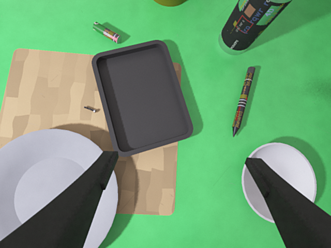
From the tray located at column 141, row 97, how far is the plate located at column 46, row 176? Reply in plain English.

Measured in 3D, the distance from the tray located at column 141, row 97 to the plate located at column 46, row 176 is 19.0 centimeters.

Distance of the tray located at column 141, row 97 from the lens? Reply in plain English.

The range from the camera to the tray located at column 141, row 97 is 28.2 centimeters.

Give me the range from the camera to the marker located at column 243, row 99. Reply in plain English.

Seen from the camera, the marker located at column 243, row 99 lies at a depth of 28.4 centimeters.

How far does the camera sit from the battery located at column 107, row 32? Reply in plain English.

Measured from the camera, the battery located at column 107, row 32 is 28.5 centimeters away.

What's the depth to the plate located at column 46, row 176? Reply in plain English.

The plate located at column 46, row 176 has a depth from the camera of 25.3 centimeters.

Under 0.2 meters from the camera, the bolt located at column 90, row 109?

Nope.

